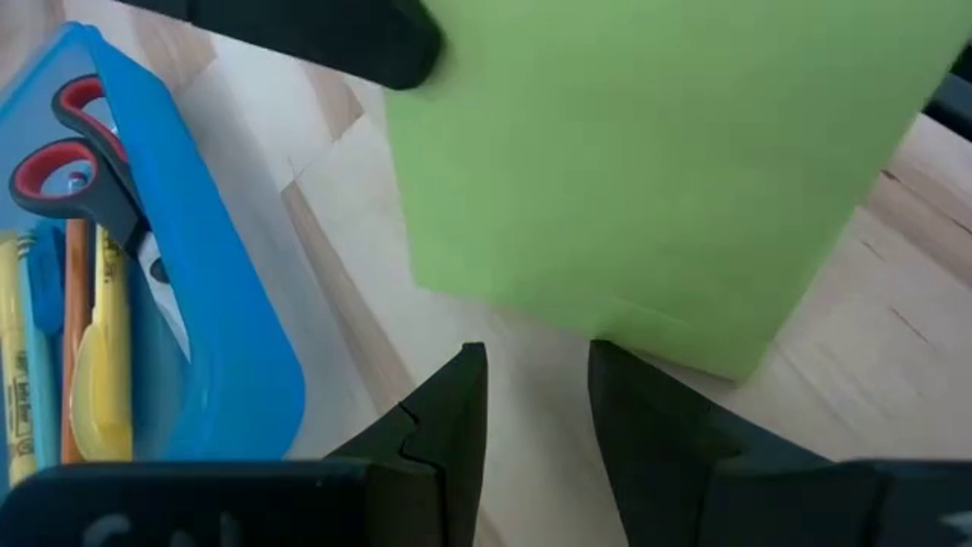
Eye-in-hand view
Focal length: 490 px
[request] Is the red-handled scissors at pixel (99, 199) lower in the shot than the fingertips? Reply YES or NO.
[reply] NO
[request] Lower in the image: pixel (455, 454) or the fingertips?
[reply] pixel (455, 454)
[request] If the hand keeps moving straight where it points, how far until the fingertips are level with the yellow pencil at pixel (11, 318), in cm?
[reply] 9.5 centimeters
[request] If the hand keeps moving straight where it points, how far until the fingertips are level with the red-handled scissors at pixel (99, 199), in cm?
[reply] 8.9 centimeters
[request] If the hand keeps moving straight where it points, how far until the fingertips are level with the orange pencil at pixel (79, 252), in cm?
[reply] 9.7 centimeters
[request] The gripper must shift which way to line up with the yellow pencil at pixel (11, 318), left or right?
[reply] left
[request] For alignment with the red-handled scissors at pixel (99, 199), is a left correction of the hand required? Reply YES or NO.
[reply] YES
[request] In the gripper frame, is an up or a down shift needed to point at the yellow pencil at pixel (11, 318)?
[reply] down
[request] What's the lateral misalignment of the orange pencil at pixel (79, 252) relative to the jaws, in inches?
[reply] 7.2 inches to the left
